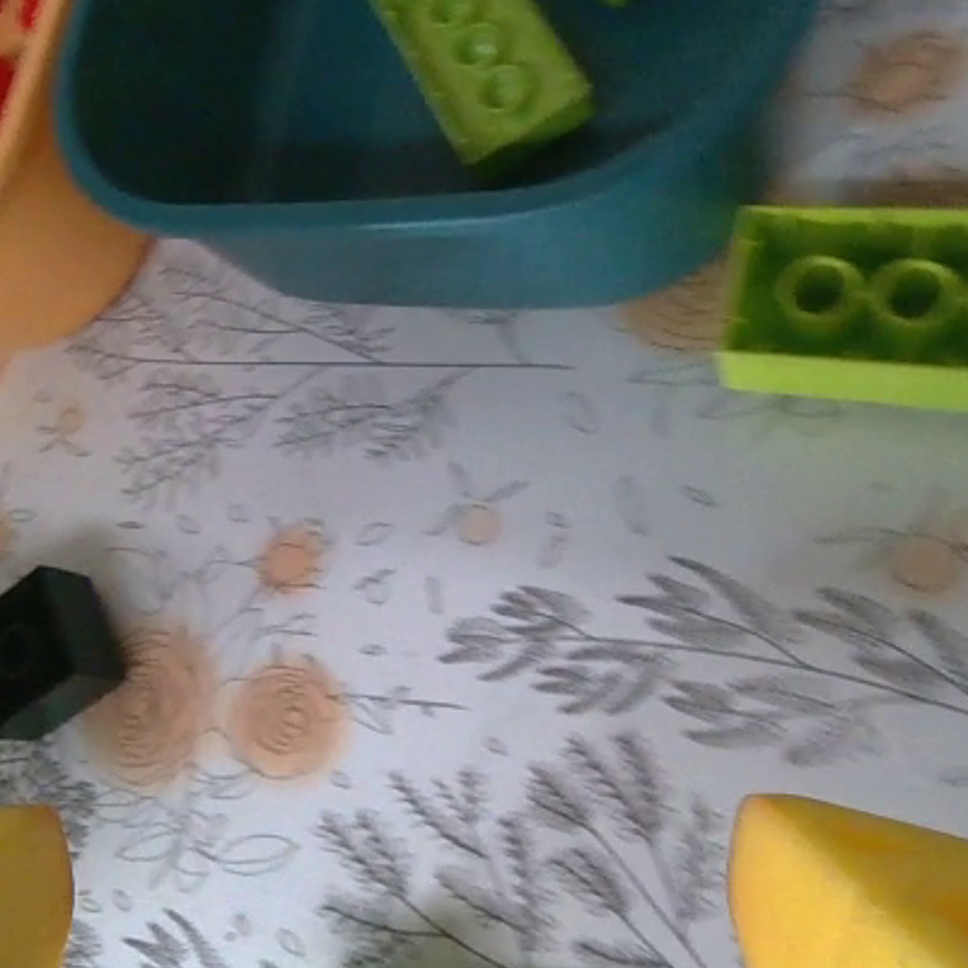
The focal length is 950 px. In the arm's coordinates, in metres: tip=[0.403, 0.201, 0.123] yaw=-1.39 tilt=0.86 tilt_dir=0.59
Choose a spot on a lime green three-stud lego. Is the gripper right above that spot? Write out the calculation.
Lime green three-stud lego: at (925, 310)
Spot straight below the gripper: (624, 827)
Error right in the image ≈ 0.068 m
Error up in the image ≈ 0.090 m
Image right, in the arm's axes = (cos(yaw), sin(yaw)) = (cos(-1.39), sin(-1.39)) = (0.180, -0.984)
Image up, in the arm's axes = (-sin(yaw), cos(yaw)) = (0.984, 0.180)
Move = error right × image right + error up × image up = 0.068 × (0.180, -0.984) + 0.090 × (0.984, 0.180) = (0.101, -0.051) m
New position = tip + move = (0.403, 0.201) + (0.101, -0.051) = (0.504, 0.150) m
Length of the move = √(0.101² + (-0.051)²) = 0.113 m
Lined up (within 0.02 m)? 0.113 ≥ 0.02, so no
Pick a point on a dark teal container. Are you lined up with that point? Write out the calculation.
Dark teal container: at (334, 225)
Spot straight below the gripper: (624, 827)
Error right in the image ≈ -0.028 m
Error up in the image ≈ 0.104 m
Image right, in the arm's axes = (cos(yaw), sin(yaw)) = (cos(-1.39), sin(-1.39)) = (0.180, -0.984)
Image up, in the arm's axes = (-sin(yaw), cos(yaw)) = (0.984, 0.180)
Move = error right × image right + error up × image up = -0.028 × (0.180, -0.984) + 0.104 × (0.984, 0.180) = (0.097, 0.046) m
New position = tip + move = (0.403, 0.201) + (0.097, 0.046) = (0.500, 0.247) m
Length of the move = √(0.097² + 0.046²) = 0.107 m
Lined up (within 0.02 m)? 0.107 ≥ 0.02, so no
